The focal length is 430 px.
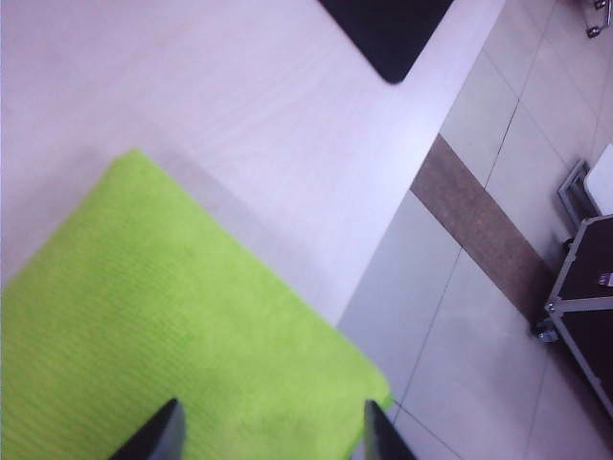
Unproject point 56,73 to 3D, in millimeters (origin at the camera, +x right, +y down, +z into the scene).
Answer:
(-111, -68, 189)

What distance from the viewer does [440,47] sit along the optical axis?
0.361m

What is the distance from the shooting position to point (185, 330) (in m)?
0.178

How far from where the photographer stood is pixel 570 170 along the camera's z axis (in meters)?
2.123

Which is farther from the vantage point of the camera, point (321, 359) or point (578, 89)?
point (578, 89)

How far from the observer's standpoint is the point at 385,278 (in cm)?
127.1

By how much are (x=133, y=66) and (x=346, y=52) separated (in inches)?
5.74

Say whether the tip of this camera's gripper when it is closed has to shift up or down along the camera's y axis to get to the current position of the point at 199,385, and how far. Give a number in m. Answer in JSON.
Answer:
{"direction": "down", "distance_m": 0.024}

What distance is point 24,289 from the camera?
15.5 centimetres

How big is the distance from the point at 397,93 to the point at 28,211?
0.811 feet

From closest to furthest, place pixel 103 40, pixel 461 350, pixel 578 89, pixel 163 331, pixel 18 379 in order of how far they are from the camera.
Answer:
pixel 18 379
pixel 163 331
pixel 103 40
pixel 461 350
pixel 578 89

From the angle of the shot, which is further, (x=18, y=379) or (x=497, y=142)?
(x=497, y=142)

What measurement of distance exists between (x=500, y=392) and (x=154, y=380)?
156.6cm

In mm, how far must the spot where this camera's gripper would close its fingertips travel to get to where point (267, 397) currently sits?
101

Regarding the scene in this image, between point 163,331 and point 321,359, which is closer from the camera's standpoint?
point 163,331

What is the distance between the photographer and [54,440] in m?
0.145

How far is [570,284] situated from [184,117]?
1.710 meters

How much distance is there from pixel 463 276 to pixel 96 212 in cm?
144.9

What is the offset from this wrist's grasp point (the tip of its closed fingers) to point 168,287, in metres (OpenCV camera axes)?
(-0.051, -0.015, 0.083)

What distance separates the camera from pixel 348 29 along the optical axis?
0.972 feet

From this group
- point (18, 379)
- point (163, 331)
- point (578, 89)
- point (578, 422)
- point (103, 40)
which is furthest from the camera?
point (578, 89)

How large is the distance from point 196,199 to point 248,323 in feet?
0.219

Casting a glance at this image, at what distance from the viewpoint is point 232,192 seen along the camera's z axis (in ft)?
0.747

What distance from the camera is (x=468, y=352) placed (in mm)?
1428

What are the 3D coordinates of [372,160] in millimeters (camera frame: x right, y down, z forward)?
(39, -48, 293)

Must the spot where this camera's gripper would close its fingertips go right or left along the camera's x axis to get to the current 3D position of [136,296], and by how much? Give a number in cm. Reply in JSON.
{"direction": "left", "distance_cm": 6.0}

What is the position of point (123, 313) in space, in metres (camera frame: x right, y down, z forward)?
(-0.073, 0.032, 0.166)
